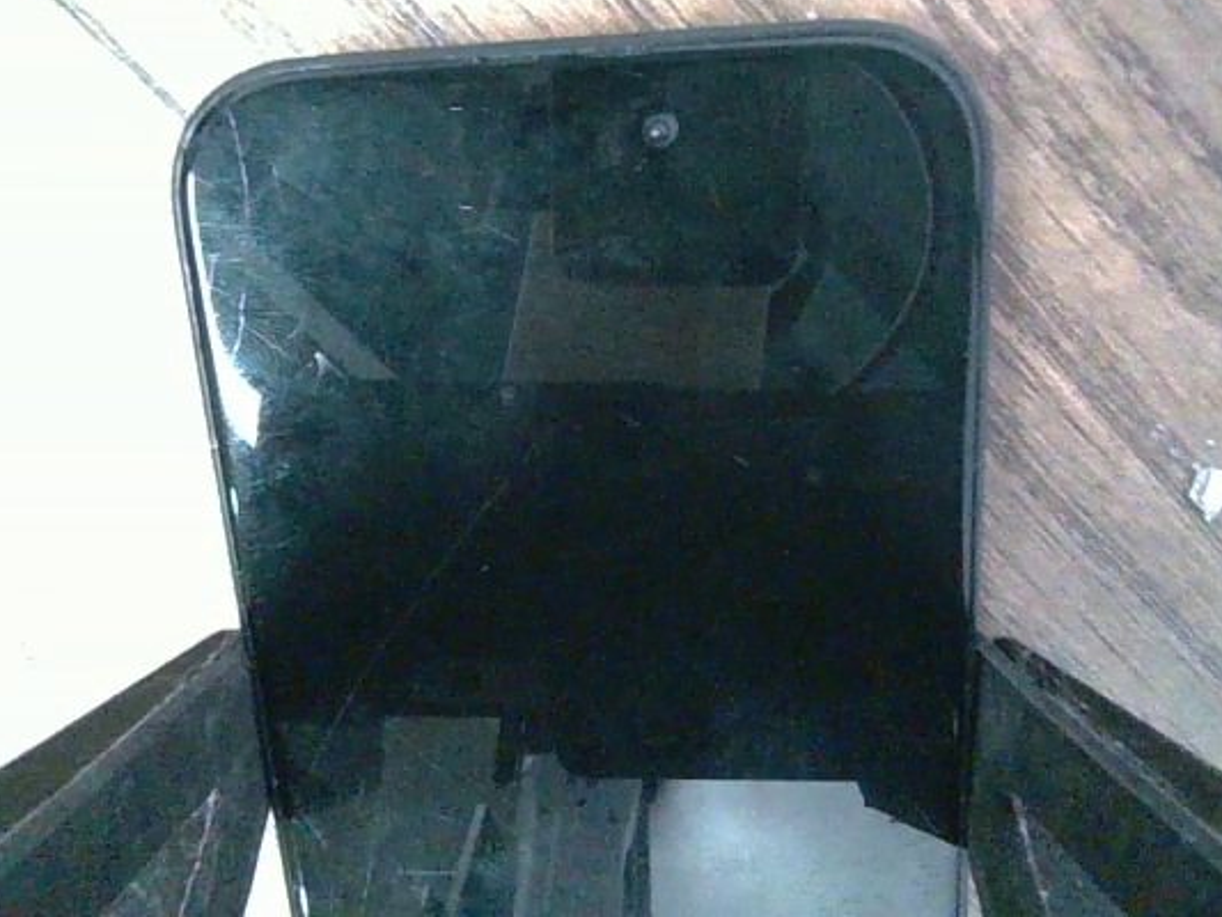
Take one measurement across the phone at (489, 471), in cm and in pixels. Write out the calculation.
Actual size ≈ 7.1 cm
Edge pixels: (221, 474), (975, 467)
Size in the image = √((975 - 221)² + (474 - 467)²) = 754 px
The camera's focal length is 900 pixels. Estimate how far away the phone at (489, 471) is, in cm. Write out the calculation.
Distance from the camera = focal length · actual size / size in the image = 900 · 7.1 / 754 = 8.5 cm
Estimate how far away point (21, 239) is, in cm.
8.7
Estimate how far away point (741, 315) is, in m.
0.080
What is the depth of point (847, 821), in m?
0.090
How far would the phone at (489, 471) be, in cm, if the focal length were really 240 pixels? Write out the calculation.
Distance from the camera = focal length · actual size / size in the image = 240 · 7.1 / 754 = 2.3 cm
